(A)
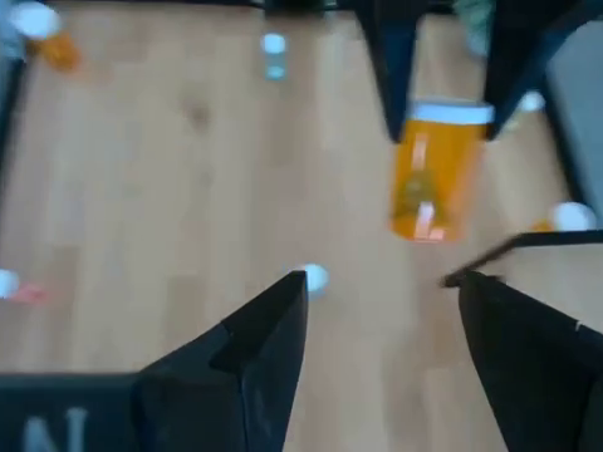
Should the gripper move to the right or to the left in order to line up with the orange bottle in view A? Right.
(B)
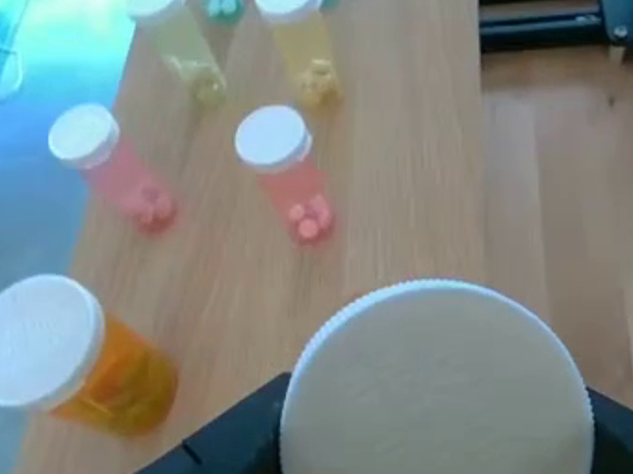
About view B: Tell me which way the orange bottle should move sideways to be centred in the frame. Right.
